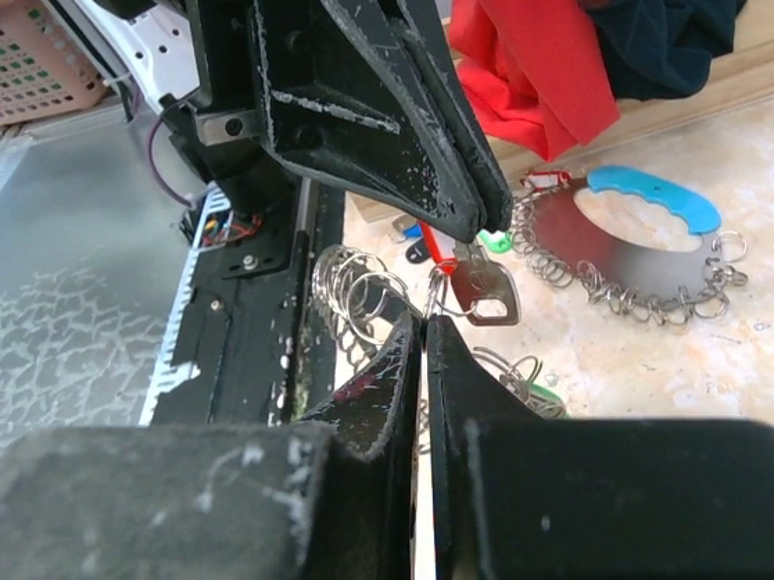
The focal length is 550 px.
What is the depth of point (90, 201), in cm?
66.7
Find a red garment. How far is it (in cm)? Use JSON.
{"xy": [531, 70], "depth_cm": 39.3}
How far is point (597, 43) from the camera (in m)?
0.383
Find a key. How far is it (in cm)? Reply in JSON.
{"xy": [479, 280], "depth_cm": 16.1}
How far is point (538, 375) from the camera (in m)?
0.385
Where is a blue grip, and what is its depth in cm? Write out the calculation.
Location: (685, 204)
Edge pixels: (596, 170), (721, 224)
Span in the image = sqrt((721 - 596)^2 + (224 - 170)^2) = 136 px
True span ≈ 11.4 cm
Depth = focal length * true span / span in the image = 550 * 11.4 / 136 = 46.1 cm
